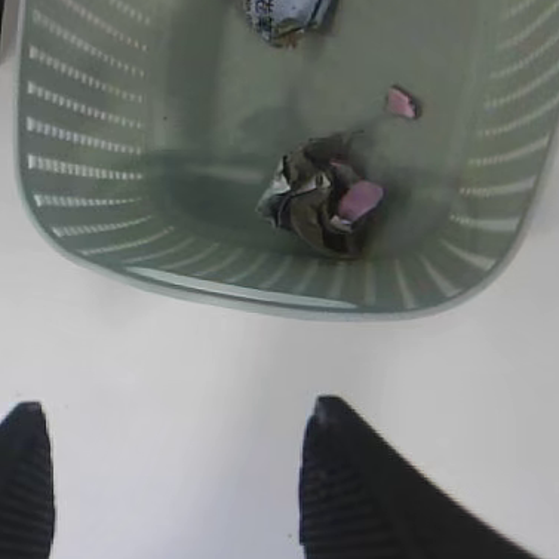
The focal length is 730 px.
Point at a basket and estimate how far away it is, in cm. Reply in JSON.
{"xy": [294, 288], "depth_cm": 22.7}
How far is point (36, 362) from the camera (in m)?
0.323
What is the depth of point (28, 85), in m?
0.227
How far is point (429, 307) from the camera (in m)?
0.194
